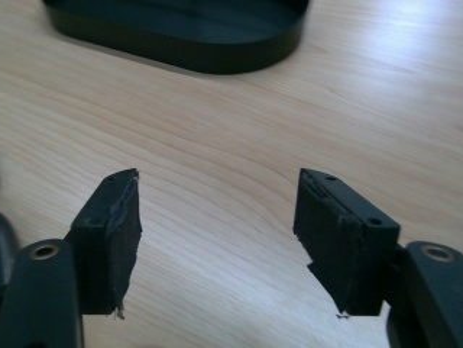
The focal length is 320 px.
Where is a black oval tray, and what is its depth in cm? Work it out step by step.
Pixel: (181, 25)
Edge pixels: (73, 36), (300, 36)
Apparent span = 300 - 73 = 227 px
Actual span ≈ 22.4 cm
Distance = focal length × actual span / apparent span = 320 × 22.4 / 227 = 31.6 cm
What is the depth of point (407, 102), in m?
0.239
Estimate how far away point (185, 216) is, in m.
0.193
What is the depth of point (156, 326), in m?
0.157
